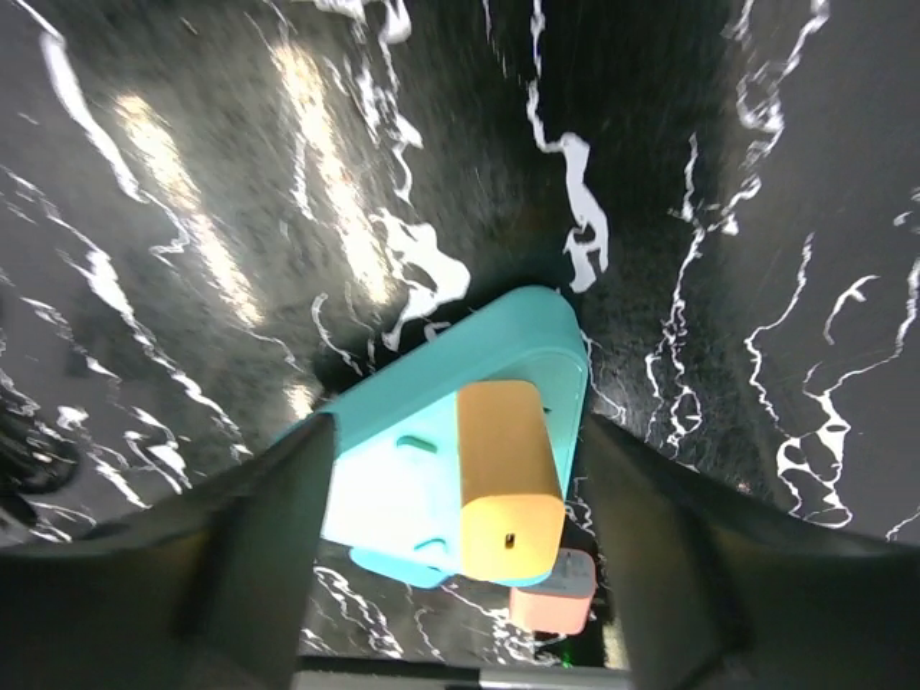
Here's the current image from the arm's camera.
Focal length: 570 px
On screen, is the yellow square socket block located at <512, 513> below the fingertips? Yes.
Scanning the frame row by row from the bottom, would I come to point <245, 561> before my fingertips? Yes.
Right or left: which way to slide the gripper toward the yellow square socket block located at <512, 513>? Right, as far as I can tell.
